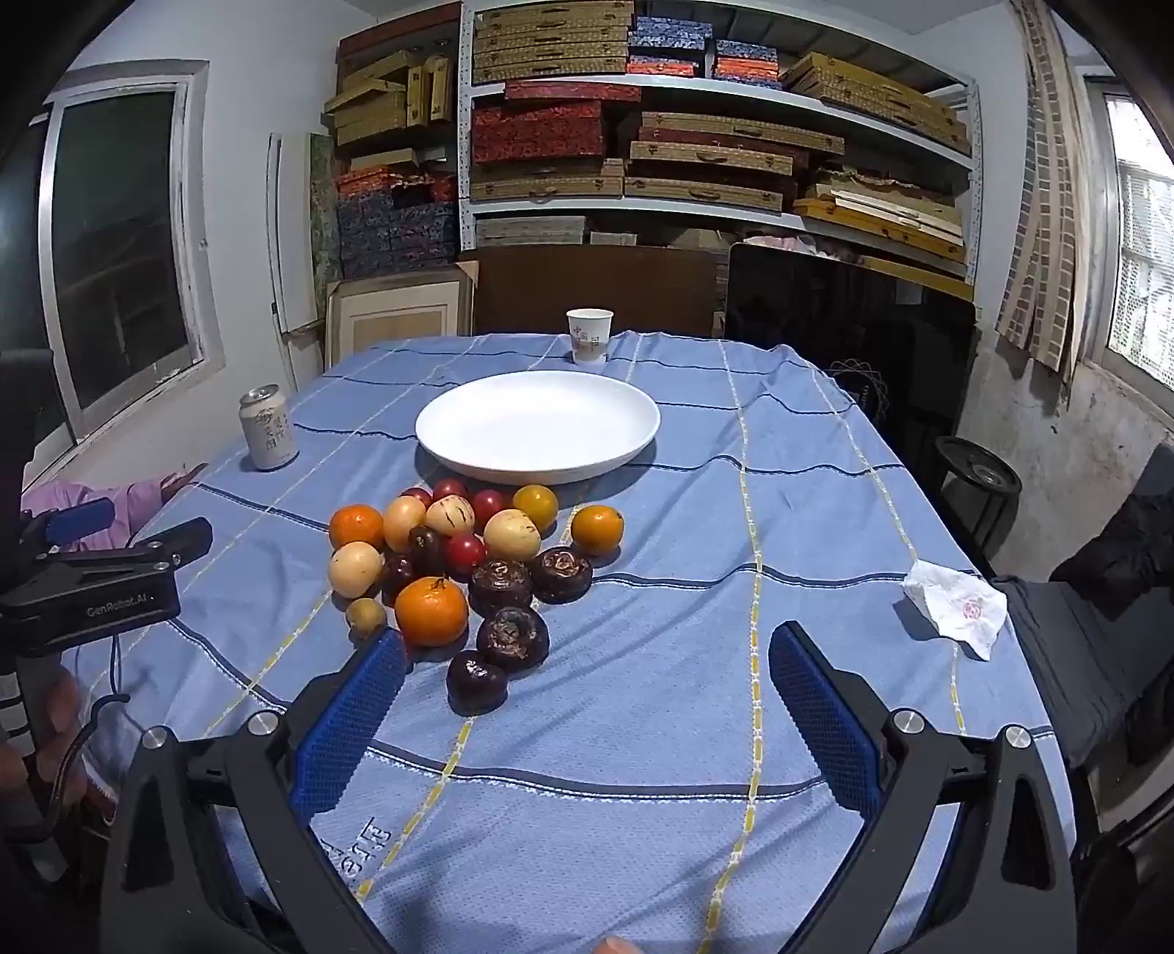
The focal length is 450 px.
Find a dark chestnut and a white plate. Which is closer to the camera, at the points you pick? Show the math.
Dark chestnut: at (560, 574), depth ~ 29.7 cm
White plate: at (523, 425), depth ~ 50.8 cm
Compare the depths: 29.7 < 50.8
Closer to the camera: dark chestnut
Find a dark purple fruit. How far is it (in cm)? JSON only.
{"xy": [475, 684], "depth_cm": 22.1}
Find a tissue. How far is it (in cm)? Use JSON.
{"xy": [963, 607], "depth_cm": 23.9}
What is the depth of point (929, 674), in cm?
22.0
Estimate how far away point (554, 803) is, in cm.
18.1
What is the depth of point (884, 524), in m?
0.35
